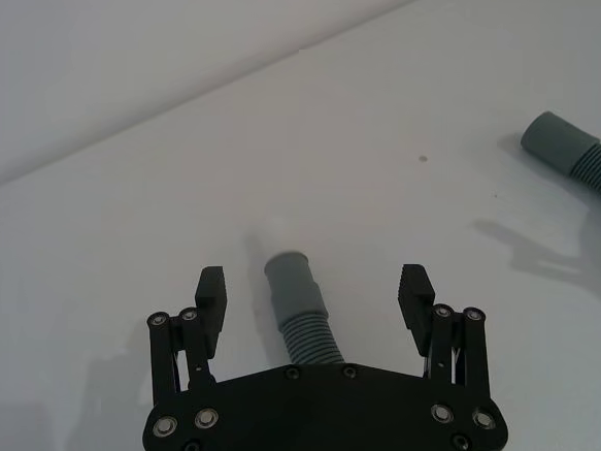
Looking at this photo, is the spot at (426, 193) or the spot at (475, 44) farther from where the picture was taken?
The spot at (475, 44).
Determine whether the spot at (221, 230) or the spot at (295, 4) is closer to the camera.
The spot at (221, 230).
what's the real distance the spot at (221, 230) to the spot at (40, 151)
13.5 centimeters.
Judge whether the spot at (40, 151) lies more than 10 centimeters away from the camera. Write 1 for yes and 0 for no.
1
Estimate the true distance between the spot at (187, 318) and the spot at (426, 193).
18.9 centimeters.
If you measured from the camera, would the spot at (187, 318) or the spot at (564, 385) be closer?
The spot at (187, 318).
